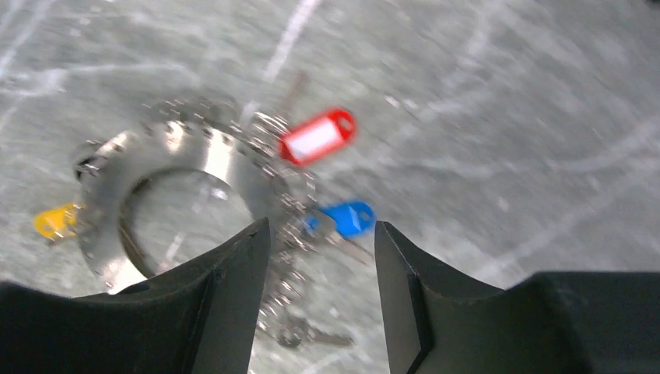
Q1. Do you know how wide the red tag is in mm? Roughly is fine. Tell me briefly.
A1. Looks like 23 mm.

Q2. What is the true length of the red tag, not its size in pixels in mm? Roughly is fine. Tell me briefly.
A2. 49 mm or so.

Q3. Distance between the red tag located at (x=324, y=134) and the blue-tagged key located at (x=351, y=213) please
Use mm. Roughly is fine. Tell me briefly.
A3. Best guess: 52 mm.

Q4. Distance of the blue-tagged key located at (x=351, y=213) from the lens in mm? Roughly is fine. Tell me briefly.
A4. 211 mm.

